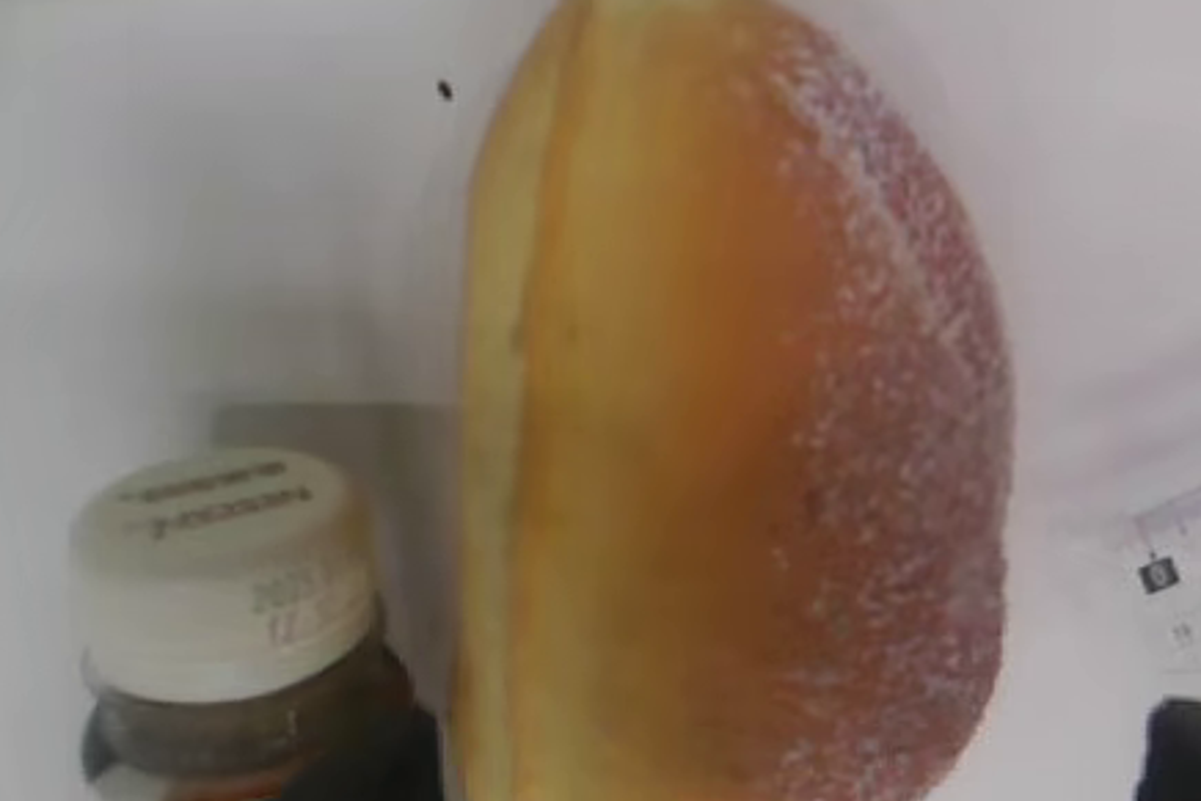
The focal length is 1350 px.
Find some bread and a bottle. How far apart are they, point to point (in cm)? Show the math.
Bread: pixel (739, 378), depth: about 12.1 cm
Bottle: pixel (224, 565), depth: about 14.5 cm
Offset in the image plane: about 5.9 cm
Depth offset = 14.5 - 12.1 = 2.4 cm
Total distance = sqrt(offset in the image plane^2 + depth offset^2) = sqrt(5.9^2 + 2.4^2) = 6.4 cm
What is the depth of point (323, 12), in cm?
15.9
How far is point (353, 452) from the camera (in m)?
0.18
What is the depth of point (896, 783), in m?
0.14
